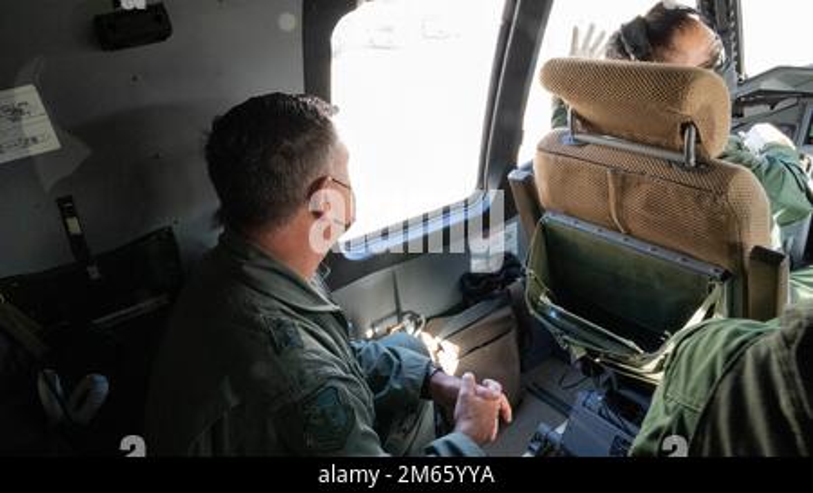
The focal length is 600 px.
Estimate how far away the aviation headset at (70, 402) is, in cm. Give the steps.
Edges: (37, 392), (109, 392)
Real size ≈ 16.9 cm
Size in the image = 109 − 37 = 72 px
Distance from the camera = focal length × real size / size in the image = 600 × 16.9 / 72 = 140.8 cm
